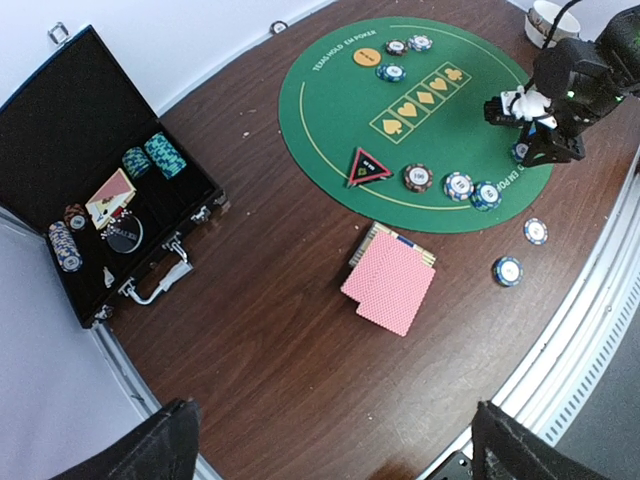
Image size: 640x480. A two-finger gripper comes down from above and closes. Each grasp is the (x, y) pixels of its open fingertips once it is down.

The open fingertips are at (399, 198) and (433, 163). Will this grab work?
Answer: Yes

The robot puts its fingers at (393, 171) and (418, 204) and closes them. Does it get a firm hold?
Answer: No

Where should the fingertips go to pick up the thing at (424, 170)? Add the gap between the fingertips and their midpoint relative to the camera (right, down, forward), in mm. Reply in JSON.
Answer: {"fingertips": [[396, 173], [438, 188]], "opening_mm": 62, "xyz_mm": [126, -99, 458]}

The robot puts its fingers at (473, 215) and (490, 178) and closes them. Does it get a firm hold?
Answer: Yes

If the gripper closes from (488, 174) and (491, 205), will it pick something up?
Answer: No

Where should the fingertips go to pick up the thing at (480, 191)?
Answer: [[449, 172], [483, 218]]

